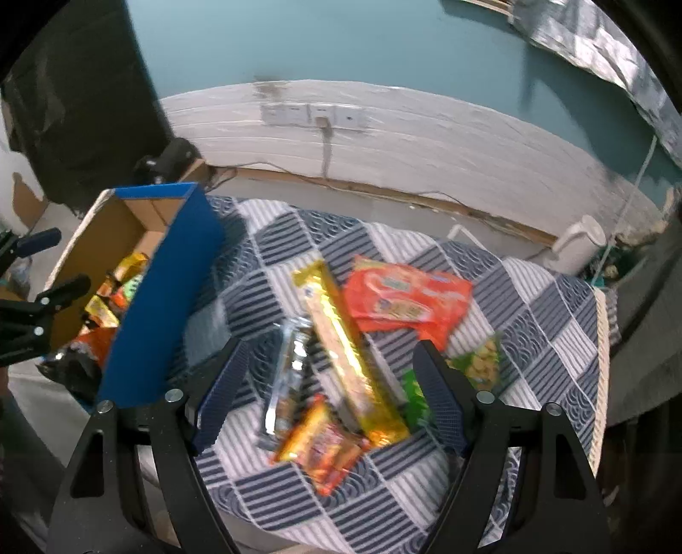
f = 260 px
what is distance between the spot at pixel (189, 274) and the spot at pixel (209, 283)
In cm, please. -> About 4.0 cm.
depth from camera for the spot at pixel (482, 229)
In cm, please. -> About 81.2 cm.
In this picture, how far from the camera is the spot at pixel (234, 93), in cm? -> About 68.5 cm.
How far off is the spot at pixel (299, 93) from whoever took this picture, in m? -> About 0.650 m.
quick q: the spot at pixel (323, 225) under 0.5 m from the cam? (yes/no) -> Yes.
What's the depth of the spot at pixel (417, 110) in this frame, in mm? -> About 593 mm.
